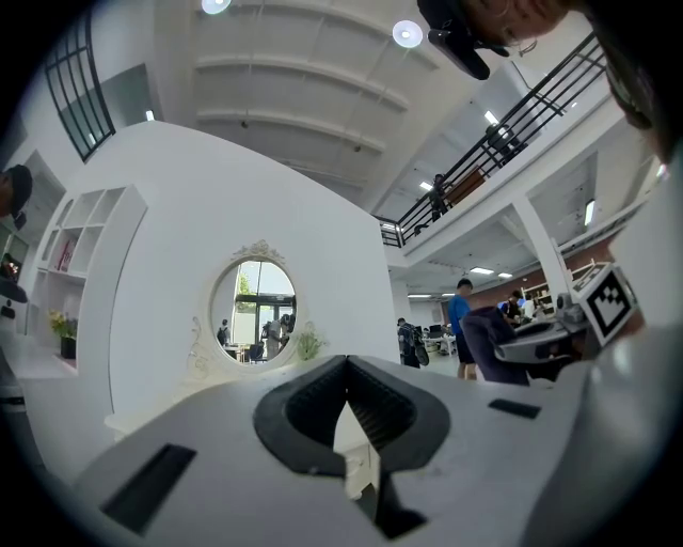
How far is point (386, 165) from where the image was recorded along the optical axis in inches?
172.60

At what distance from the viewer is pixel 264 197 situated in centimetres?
106.8

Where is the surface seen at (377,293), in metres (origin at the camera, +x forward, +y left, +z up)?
(1.115, -0.245, -0.140)

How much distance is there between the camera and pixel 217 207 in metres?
0.90

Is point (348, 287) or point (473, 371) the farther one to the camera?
point (473, 371)

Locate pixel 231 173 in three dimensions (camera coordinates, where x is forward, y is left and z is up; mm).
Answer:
(1042, 919, 825)

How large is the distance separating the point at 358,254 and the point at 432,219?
297.0 centimetres

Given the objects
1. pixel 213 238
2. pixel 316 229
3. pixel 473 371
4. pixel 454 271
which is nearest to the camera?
pixel 213 238

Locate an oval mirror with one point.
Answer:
(254, 305)

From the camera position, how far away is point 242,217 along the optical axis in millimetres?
945

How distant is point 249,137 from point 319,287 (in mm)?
5502

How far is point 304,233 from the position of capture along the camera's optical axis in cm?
107.3

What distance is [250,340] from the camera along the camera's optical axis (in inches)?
29.29

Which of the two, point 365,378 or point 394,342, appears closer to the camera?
point 365,378

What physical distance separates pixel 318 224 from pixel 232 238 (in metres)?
0.59

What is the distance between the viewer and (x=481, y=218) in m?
1.90

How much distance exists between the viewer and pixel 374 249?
4.150ft

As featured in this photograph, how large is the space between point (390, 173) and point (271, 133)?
371.9 centimetres
